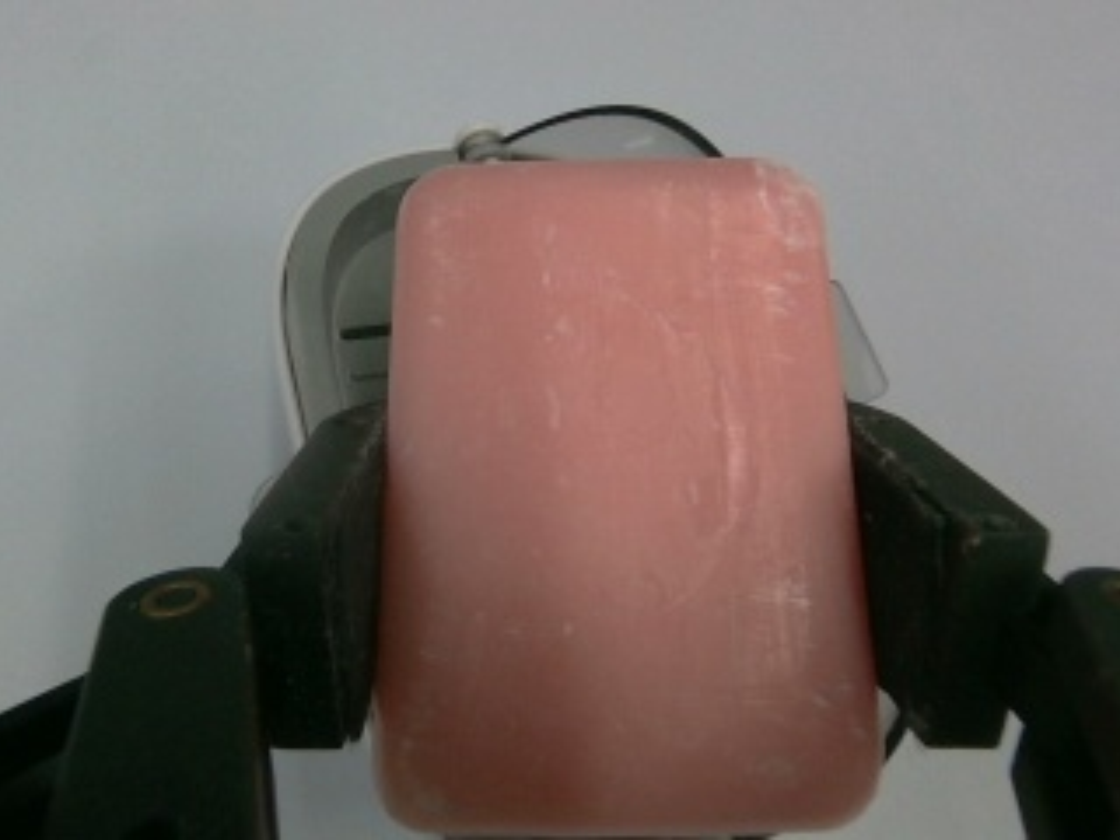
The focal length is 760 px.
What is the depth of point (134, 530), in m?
0.160
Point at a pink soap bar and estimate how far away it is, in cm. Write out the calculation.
Position in the image: (624, 680)
Edges: (386, 498), (852, 498)
Size in pixels = 852 - 386 = 466 px
True size ≈ 5.0 cm
Depth = focal length * true size / size in pixels = 760 * 5.0 / 466 = 8.2 cm
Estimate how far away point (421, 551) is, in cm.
8.1
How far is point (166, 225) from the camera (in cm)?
18.6
